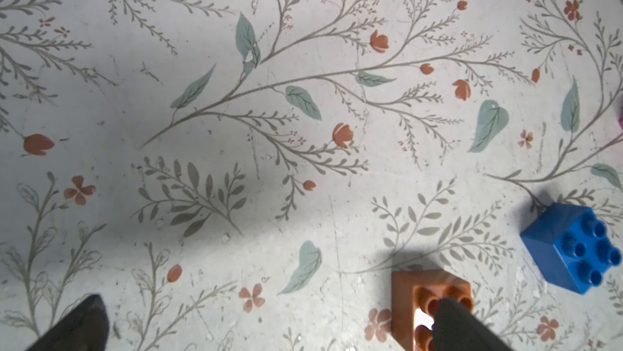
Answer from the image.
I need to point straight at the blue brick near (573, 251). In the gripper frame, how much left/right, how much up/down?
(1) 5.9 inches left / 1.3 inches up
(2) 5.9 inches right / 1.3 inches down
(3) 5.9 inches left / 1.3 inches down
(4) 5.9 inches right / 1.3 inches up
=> 2
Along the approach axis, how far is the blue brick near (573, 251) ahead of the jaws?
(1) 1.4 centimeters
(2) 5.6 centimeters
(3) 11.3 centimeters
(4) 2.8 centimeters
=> 2
